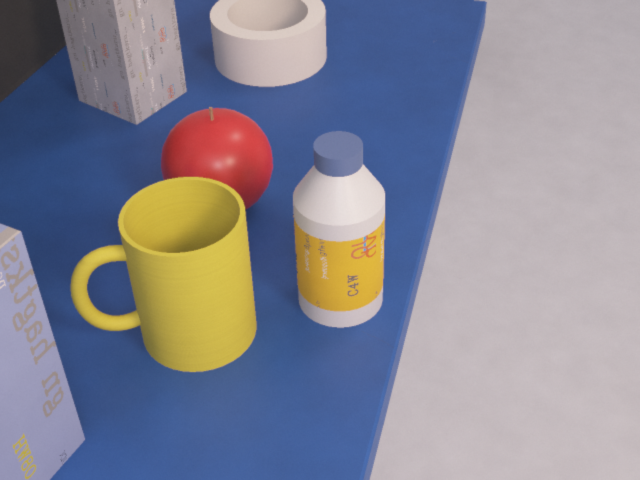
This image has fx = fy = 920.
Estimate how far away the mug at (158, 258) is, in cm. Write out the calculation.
Actual span ≈ 11.7 cm
Endpoints: (151, 185), (169, 367)
Apparent span = sqrt((169 - 151)^2 + (367 - 185)^2) = 183 px
Depth = focal length * actual span / apparent span = 920 * 11.7 / 183 = 58.8 cm
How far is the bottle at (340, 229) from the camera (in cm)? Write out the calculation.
Actual span ≈ 5.7 cm
Endpoints: (294, 229), (384, 229)
Apparent span = 384 - 294 = 90 px
Depth = focal length * actual span / apparent span = 920 * 5.7 / 90 = 58.3 cm
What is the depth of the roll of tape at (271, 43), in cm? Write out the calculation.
Actual span ≈ 10.4 cm
Endpoints: (213, 43), (325, 43)
Apparent span = 325 - 213 = 112 px
Depth = focal length * actual span / apparent span = 920 * 10.4 / 112 = 85.4 cm
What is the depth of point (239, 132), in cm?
67.0
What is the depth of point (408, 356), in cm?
171.7
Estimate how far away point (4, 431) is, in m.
0.481
